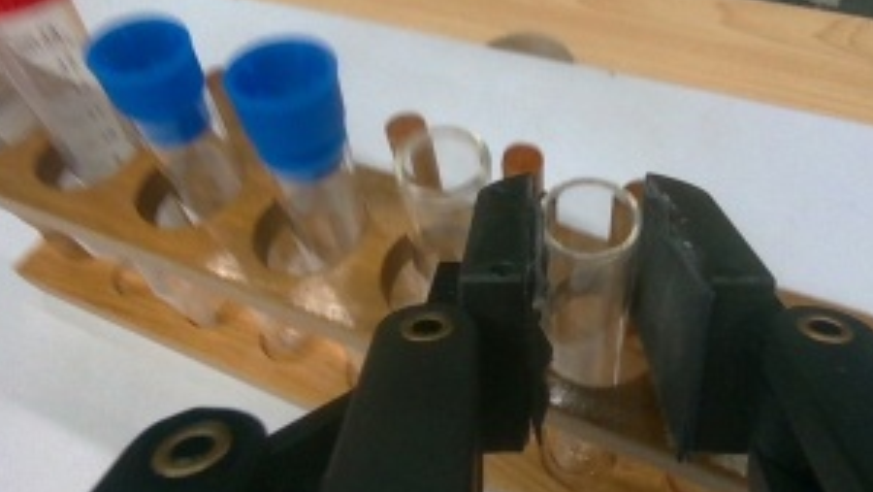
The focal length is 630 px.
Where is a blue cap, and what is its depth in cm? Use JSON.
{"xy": [280, 80], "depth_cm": 9.4}
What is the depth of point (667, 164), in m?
0.239
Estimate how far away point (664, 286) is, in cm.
8.4
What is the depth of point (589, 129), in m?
0.252
